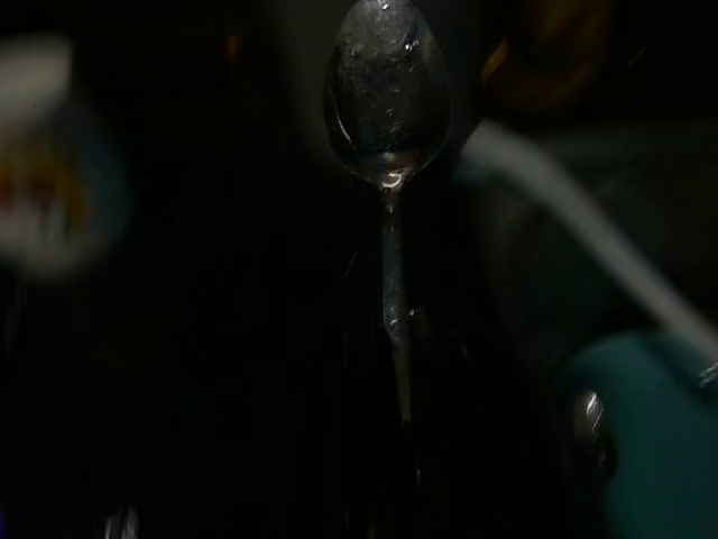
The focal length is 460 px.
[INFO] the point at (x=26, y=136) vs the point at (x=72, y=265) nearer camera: The point at (x=26, y=136)
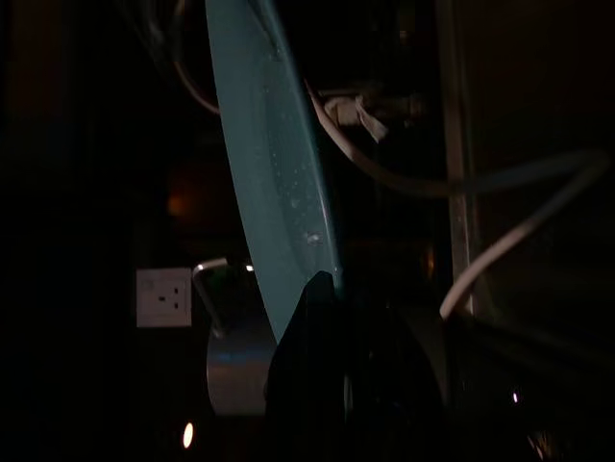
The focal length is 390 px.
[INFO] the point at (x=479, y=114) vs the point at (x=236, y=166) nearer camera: The point at (x=236, y=166)
